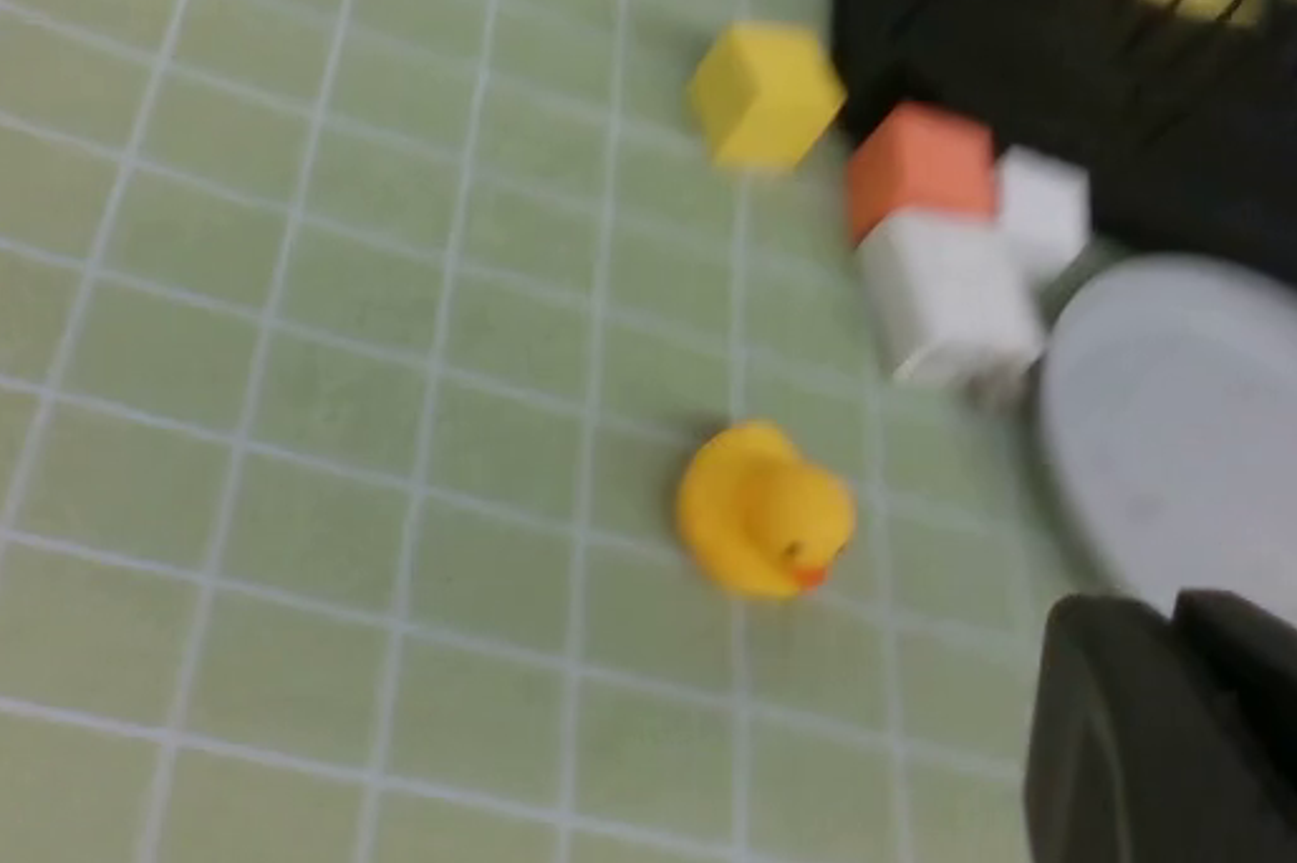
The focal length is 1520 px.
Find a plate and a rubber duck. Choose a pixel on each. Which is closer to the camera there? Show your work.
Plate: pixel (1220, 432), depth ≈ 54.8 cm
Rubber duck: pixel (765, 503), depth ≈ 41.7 cm
Compare the depths: 41.7 < 54.8
Answer: rubber duck
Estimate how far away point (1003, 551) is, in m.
0.478
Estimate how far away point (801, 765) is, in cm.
40.8
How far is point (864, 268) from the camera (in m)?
0.528
